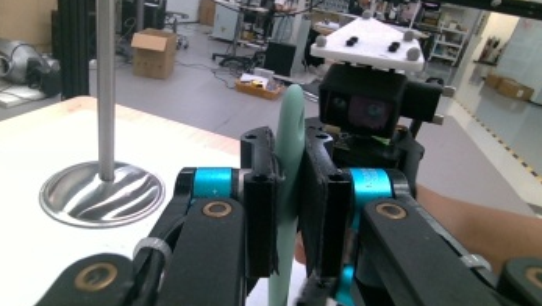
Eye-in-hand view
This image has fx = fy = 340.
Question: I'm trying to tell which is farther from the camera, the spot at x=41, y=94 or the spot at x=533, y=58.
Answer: The spot at x=533, y=58

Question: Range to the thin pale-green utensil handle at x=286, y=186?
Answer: 0.10 m

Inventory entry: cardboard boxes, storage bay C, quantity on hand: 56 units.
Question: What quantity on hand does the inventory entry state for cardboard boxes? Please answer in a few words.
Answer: 56 units

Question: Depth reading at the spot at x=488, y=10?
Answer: 0.87 m

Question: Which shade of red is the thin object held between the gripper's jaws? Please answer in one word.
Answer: Green

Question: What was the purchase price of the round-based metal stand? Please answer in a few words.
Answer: The photo cannot show that.

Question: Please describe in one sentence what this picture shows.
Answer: A black gripper with blue metallic parts holds a thin pale-green object upright above a light tabletop, with a cluttered workshop or laboratory in the background.

